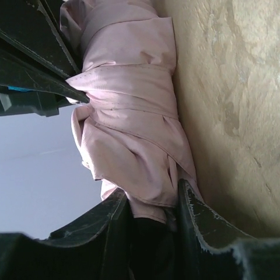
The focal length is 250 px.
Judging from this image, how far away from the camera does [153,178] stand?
134 mm

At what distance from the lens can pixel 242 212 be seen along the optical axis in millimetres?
118

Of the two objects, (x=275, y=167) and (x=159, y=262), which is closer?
(x=275, y=167)

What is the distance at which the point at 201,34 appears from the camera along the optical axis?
0.391 feet

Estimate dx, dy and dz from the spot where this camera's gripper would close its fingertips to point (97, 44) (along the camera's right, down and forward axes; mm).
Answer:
(-35, -80, 0)

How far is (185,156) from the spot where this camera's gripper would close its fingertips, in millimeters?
22

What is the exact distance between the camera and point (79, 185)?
0.884m

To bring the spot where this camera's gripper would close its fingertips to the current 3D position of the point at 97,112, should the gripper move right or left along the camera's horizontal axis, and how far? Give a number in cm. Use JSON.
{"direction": "left", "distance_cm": 3.7}

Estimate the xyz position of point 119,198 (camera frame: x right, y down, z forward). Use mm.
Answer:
(-8, 25, 109)

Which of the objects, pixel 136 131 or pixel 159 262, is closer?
pixel 159 262

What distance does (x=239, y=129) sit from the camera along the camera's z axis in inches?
4.17

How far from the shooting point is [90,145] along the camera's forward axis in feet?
0.469

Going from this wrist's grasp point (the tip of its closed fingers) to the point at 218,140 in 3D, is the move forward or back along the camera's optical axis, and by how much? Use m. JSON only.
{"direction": "back", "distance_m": 0.022}

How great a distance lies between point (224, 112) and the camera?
0.377 feet

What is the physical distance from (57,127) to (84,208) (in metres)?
0.291

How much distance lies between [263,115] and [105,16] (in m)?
0.109

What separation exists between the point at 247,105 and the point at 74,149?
0.936 metres

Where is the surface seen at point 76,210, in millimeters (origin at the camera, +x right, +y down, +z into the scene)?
(-199, 222, 823)

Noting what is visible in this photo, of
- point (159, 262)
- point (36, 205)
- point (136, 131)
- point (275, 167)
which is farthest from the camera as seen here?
point (36, 205)

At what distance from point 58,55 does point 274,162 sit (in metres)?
0.122

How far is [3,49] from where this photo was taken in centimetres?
13.1

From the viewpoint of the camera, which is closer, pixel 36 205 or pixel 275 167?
pixel 275 167

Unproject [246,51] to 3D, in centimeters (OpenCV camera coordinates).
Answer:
(4.0, -3.4, 9.1)

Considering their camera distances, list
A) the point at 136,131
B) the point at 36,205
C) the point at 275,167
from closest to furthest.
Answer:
1. the point at 275,167
2. the point at 136,131
3. the point at 36,205

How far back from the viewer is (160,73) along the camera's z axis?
0.491 feet

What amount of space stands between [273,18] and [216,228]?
69mm

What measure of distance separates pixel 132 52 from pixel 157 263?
113 millimetres
